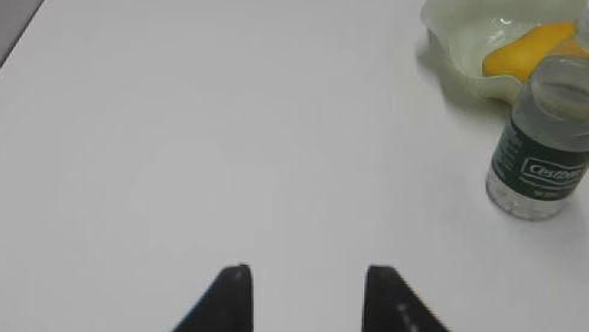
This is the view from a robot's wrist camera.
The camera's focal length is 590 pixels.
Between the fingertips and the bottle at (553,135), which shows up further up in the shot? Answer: The bottle at (553,135)
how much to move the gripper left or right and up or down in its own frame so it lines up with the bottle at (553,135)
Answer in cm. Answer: Right: 16.5 cm and down: 5.7 cm
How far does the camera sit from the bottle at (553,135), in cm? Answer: Approximately 38.7 cm
